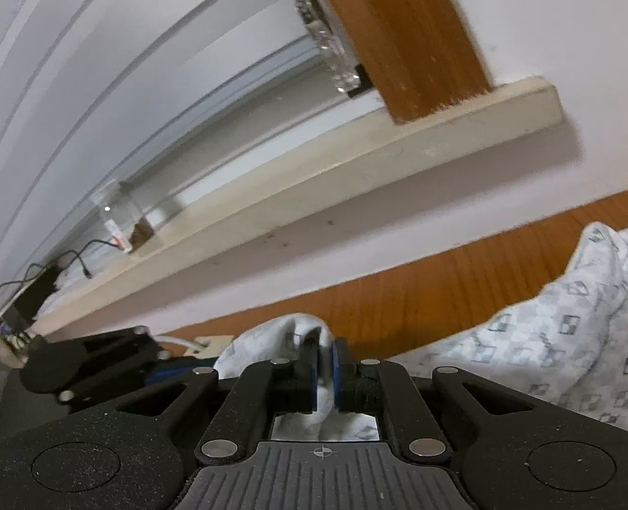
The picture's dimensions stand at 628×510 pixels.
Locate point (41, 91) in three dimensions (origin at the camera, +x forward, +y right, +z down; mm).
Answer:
(347, -378, -227)

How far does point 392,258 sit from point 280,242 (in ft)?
0.330

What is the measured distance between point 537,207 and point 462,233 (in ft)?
0.224

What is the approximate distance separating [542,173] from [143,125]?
401mm

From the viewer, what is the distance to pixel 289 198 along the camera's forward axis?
25.0 cm

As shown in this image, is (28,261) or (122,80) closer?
(122,80)

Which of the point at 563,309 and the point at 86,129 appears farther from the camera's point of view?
the point at 86,129

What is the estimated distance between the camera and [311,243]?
0.315 meters

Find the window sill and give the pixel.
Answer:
[364, 173]

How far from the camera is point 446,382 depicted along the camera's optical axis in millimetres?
81

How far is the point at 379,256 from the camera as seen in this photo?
1.004 ft

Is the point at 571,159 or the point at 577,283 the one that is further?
the point at 571,159

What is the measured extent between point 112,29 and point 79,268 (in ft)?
1.238

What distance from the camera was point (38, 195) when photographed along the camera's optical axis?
0.451 m

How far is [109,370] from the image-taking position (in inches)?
6.45

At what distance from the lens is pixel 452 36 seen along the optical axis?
0.613 ft

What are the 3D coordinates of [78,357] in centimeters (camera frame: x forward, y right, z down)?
(16.7, -13.7, 5.8)

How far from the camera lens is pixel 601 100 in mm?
184
